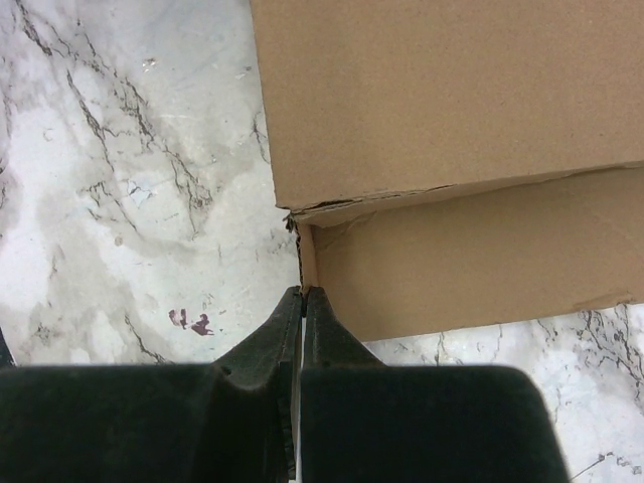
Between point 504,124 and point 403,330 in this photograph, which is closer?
point 504,124

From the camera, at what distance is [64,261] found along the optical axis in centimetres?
18.1

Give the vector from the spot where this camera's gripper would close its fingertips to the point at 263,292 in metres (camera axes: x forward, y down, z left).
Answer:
(0.030, 0.002, 0.022)

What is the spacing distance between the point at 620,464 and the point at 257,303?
18.3 centimetres

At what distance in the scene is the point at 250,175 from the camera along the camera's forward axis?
0.575 ft

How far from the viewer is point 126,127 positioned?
0.575 feet

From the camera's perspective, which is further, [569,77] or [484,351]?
[484,351]

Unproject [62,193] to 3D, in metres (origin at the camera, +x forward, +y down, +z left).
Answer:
(0.179, -0.023, 0.120)

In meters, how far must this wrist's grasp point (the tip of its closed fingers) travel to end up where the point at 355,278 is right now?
0.030

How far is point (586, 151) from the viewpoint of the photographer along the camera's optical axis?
10.5cm

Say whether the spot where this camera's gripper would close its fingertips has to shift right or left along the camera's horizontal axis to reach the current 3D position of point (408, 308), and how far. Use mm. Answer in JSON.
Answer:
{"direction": "right", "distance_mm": 42}

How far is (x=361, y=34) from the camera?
0.347ft

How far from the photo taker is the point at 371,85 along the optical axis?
10.7 cm

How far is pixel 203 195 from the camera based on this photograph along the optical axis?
0.177 m

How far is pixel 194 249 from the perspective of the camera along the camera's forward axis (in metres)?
0.179

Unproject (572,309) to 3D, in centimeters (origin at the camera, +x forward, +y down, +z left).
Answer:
(17.2, 2.9, -10.9)

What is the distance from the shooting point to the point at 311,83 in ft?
0.352

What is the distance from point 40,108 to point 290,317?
15.9 cm

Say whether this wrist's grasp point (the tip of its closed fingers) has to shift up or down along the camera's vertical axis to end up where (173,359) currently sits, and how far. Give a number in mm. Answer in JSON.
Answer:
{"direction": "down", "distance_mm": 34}

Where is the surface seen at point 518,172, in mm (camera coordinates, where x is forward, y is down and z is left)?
(106, -19, -53)

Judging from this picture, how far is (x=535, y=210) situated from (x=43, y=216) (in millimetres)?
220

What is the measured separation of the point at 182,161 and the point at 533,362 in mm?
183

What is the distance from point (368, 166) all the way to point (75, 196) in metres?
0.145

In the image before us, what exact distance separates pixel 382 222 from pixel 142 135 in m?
0.114
